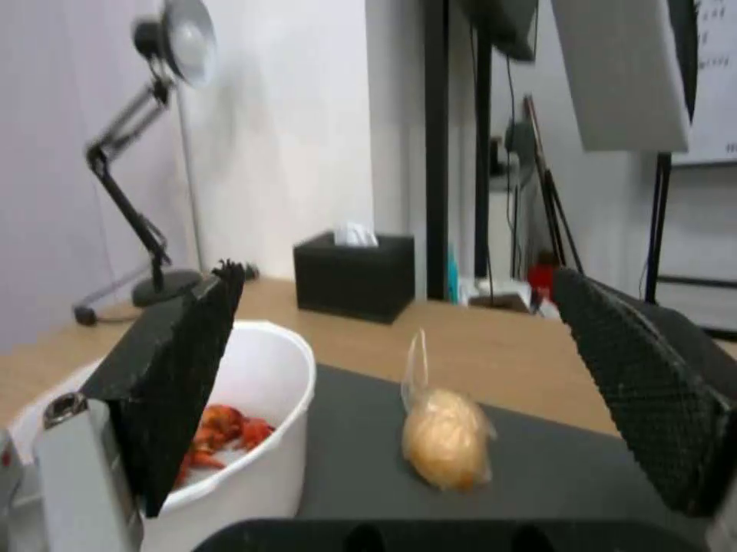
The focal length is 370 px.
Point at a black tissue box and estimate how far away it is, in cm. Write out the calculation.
Position in the image: (357, 282)
Edges: (295, 273), (413, 281)
Apparent size = √((413 - 295)² + (281 - 273)²) = 118 px
Real size ≈ 22.5 cm
Distance = focal length × real size / apparent size = 370 × 22.5 / 118 = 70.6 cm
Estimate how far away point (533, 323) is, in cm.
61.3
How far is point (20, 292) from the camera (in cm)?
111.2
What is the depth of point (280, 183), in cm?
85.5
